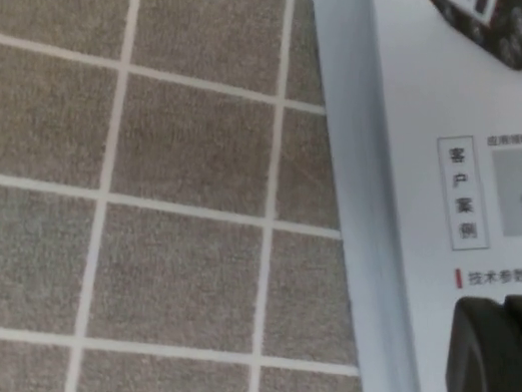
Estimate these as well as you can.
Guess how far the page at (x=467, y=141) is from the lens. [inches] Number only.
7.2
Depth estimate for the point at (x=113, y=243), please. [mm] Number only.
161
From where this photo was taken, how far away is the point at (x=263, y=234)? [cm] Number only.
17.3
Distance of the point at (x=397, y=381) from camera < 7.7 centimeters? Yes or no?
no
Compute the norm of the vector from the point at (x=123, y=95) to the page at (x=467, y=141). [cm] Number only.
10.3
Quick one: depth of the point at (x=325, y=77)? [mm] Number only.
191
